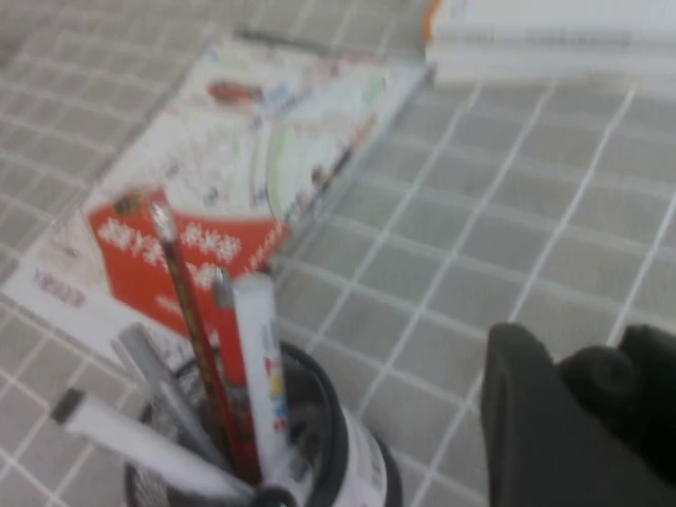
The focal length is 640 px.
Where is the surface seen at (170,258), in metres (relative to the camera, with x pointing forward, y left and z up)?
(0.243, 0.061, 0.001)

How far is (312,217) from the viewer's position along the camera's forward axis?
42.7 cm

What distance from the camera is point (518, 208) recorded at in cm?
37.7

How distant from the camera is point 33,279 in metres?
0.491

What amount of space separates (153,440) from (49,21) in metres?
0.656

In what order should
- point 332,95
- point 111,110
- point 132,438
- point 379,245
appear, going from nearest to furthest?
point 132,438 → point 379,245 → point 332,95 → point 111,110

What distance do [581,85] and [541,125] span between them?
0.039 meters

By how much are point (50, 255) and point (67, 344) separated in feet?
0.240

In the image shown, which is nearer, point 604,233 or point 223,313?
point 223,313

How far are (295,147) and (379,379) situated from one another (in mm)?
183

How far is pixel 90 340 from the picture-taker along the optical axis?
436 mm

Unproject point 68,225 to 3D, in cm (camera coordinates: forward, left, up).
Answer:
(48.4, 19.7, 2.6)

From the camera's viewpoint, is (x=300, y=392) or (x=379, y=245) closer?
(x=300, y=392)

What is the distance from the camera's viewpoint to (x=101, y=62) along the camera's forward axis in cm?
64.6

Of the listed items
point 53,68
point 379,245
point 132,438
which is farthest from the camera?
point 53,68

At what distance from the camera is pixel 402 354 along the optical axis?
1.146 feet

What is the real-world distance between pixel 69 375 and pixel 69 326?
39 millimetres

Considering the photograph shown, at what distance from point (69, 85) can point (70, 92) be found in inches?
0.56

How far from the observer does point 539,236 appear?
0.362 metres

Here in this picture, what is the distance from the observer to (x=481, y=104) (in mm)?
435

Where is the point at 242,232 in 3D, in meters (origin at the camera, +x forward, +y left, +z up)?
(0.418, 0.057, 0.018)

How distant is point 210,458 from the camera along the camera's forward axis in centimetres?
26.5

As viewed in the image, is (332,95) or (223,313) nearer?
(223,313)
